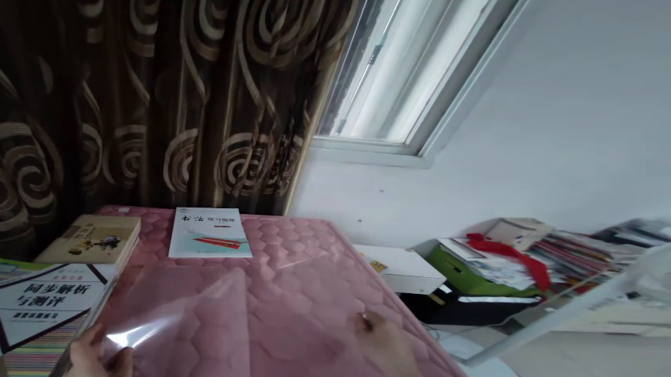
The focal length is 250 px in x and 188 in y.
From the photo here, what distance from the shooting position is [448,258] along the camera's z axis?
1.542 meters

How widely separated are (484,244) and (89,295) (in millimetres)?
1629

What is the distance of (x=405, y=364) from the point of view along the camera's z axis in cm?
36.0

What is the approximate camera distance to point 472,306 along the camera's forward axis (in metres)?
1.460

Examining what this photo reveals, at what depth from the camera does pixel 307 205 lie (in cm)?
113.5

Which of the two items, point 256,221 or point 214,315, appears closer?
point 214,315

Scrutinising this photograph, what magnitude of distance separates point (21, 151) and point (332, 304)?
2.295 feet

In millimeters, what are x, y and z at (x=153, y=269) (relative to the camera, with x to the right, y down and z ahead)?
(-376, 235, 434)

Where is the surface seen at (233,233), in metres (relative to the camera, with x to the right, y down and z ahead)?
(-0.272, 0.167, 0.669)

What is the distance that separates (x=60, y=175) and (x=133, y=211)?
0.903 feet

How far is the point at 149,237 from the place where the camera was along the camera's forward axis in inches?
21.31

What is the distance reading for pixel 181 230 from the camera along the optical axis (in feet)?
1.994

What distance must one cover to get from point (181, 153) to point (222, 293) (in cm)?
50.8

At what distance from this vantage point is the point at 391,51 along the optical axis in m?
1.246

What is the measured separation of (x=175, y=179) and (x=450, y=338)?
5.214ft

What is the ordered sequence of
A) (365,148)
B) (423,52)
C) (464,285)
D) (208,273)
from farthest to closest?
(464,285) → (423,52) → (365,148) → (208,273)

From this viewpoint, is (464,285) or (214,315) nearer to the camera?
(214,315)

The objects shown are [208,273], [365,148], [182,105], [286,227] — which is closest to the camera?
[208,273]

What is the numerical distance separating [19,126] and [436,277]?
1.372m

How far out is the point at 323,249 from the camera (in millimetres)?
737

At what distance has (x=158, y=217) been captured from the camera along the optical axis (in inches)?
24.99

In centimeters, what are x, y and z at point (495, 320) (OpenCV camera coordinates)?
(72.1, 85.6, 152.2)

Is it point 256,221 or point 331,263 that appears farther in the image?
point 256,221
